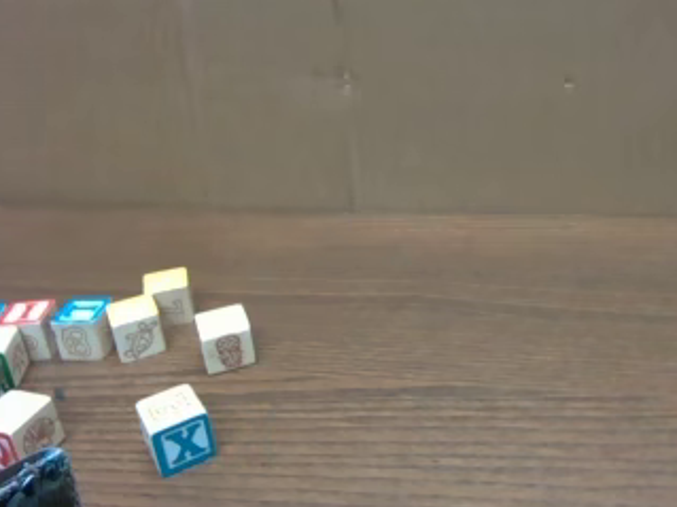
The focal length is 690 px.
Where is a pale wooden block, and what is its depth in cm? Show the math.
Location: (226, 327)
Endpoints: (219, 310), (233, 368)
Apparent span = √((233 - 219)² + (368 - 310)²) = 60 px
True span ≈ 3.7 cm
Depth = focal length × true span / apparent span = 690 × 3.7 / 60 = 42.5 cm
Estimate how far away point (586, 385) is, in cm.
40.4
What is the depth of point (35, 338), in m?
0.449
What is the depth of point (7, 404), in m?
0.370
